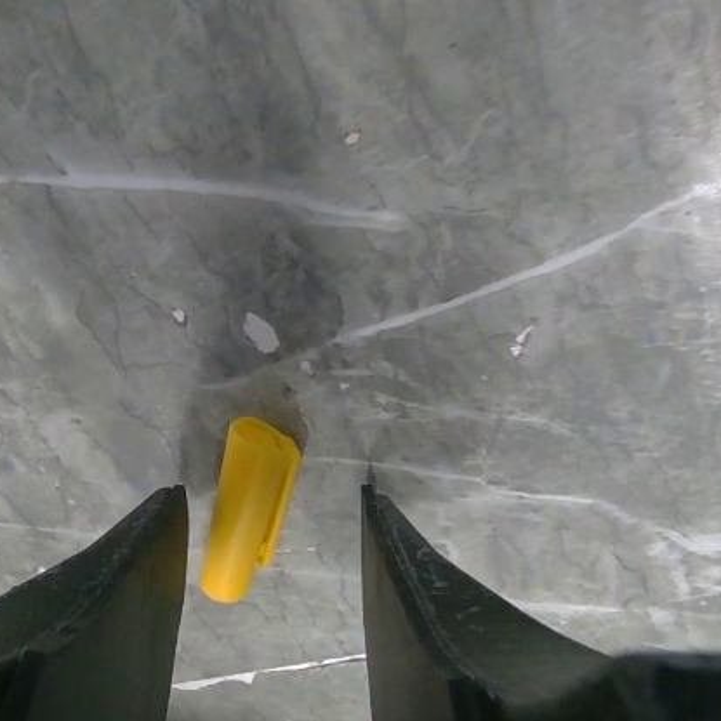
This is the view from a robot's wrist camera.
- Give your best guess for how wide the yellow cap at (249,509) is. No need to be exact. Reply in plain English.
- Approximately 14 mm.
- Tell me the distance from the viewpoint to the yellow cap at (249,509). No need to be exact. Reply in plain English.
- About 150 mm from the camera.
